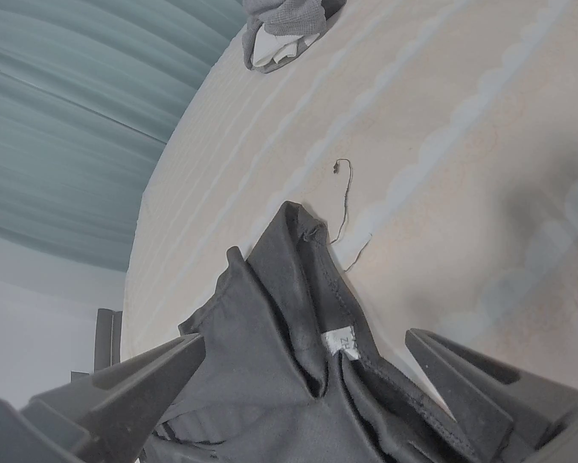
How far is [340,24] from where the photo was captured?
21.1 cm

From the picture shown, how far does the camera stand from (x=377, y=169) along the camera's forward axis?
0.132 meters

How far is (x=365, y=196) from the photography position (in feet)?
0.441

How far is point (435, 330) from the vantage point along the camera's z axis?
0.087 metres

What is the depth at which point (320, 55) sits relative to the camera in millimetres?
219

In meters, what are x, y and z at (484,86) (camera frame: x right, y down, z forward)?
(0.115, -0.086, 0.086)

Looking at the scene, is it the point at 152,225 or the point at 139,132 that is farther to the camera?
the point at 139,132

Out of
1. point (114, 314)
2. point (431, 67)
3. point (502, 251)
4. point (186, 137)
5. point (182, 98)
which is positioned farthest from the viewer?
point (114, 314)

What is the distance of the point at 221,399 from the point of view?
16.8 centimetres

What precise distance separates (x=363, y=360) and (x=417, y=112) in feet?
0.496

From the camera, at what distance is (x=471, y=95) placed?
0.092 m

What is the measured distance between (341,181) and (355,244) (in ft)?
0.156

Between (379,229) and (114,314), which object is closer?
(379,229)

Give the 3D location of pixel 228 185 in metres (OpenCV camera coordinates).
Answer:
(-0.082, -0.062, 0.291)

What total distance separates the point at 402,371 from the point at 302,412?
6.3cm

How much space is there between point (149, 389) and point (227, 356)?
5.59 inches

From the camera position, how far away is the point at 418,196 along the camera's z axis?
109 millimetres

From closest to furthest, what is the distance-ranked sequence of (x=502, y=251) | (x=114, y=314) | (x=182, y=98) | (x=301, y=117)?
(x=502, y=251), (x=301, y=117), (x=182, y=98), (x=114, y=314)

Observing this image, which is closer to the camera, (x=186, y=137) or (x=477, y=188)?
(x=477, y=188)

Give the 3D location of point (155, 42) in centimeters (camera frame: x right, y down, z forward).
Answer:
(-74.4, -102.4, 86.3)

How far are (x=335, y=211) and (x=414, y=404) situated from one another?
122mm

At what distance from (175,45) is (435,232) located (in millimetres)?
1489

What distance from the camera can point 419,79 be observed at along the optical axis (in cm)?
12.0
